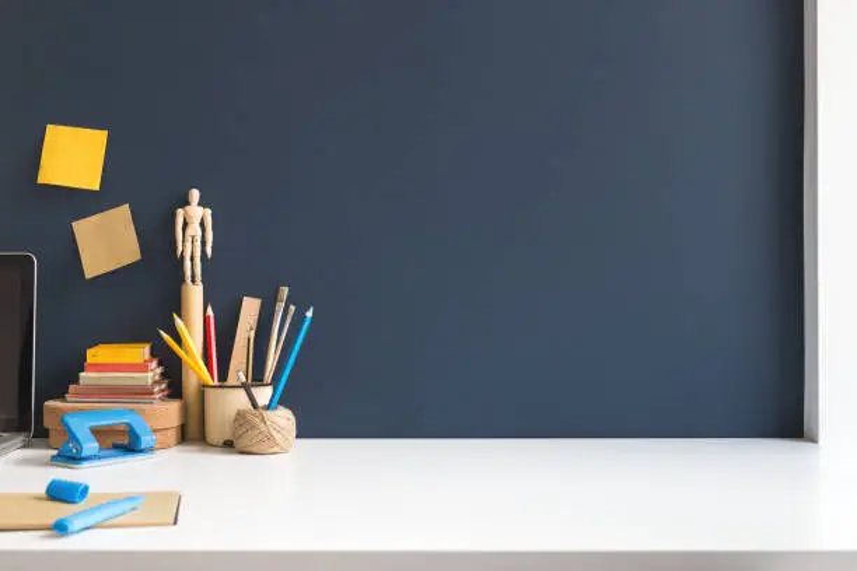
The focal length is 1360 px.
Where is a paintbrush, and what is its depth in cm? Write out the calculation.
Pixel: (275, 330)
Endpoints: (265, 379), (283, 287)
Apparent size = sqrt((283 - 265)**2 + (379 - 287)**2) = 94 px
True size ~ 11.3 cm
Distance = focal length * true size / apparent size = 1360 * 11.3 / 94 = 163.5 cm
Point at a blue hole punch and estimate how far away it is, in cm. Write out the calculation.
Pixel: (88, 444)
Endpoints: (51, 456), (153, 433)
Apparent size = sqrt((153 - 51)**2 + (456 - 433)**2) = 105 px
True size ~ 11.4 cm
Distance = focal length * true size / apparent size = 1360 * 11.4 / 105 = 147.7 cm
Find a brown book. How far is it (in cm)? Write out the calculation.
Pixel: (118, 389)
Endpoints: (69, 389), (165, 386)
Apparent size = sqrt((165 - 69)**2 + (389 - 386)**2) = 96 px
True size ~ 11.3 cm
Distance = focal length * true size / apparent size = 1360 * 11.3 / 96 = 160.1 cm
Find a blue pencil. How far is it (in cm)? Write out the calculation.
Pixel: (290, 361)
Endpoints: (270, 409), (311, 307)
Apparent size = sqrt((311 - 270)**2 + (409 - 307)**2) = 110 px
True size ~ 12.7 cm
Distance = focal length * true size / apparent size = 1360 * 12.7 / 110 = 157.0 cm
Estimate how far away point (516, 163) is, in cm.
165.7
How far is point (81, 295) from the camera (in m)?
1.649
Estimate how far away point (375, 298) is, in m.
1.655
